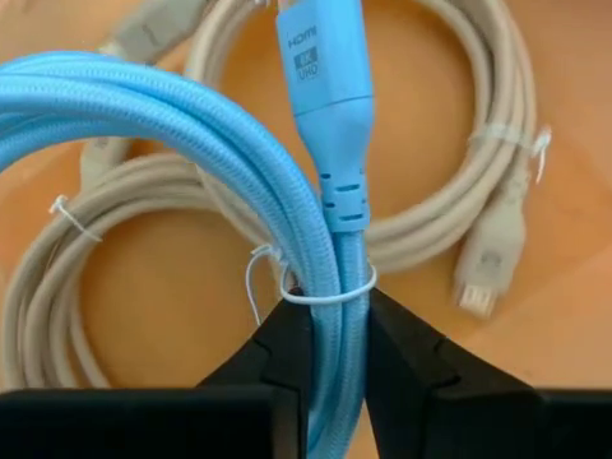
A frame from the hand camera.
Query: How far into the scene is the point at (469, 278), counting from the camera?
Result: About 15.7 centimeters.
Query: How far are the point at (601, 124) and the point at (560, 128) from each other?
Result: I get 1.5 centimeters.
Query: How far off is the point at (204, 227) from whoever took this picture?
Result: That's 17.6 centimeters.
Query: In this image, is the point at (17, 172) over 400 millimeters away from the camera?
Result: no
